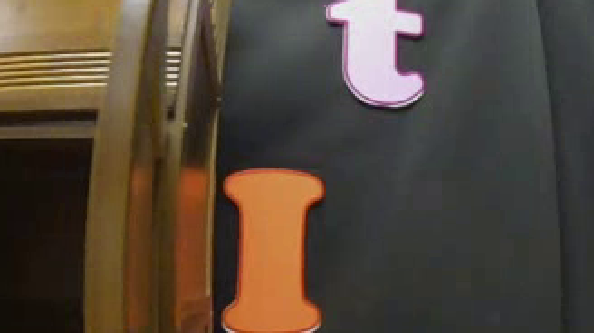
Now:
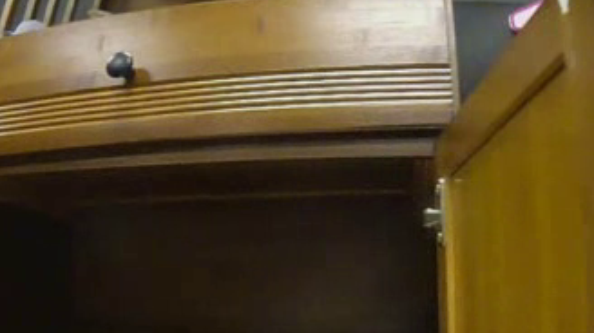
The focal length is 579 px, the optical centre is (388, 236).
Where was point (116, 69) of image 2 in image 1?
out of view
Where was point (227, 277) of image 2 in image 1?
[8, 259]
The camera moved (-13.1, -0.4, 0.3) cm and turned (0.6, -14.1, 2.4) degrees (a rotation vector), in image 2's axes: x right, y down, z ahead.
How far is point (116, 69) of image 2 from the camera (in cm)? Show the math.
In image 1: out of view, so can't triangulate
Depth by eye ≈ 47.8 cm
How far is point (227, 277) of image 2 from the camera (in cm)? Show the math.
In image 1: (8, 259)
Lens distortion: too large to triangulate
Depth by eye ≈ 86.9 cm
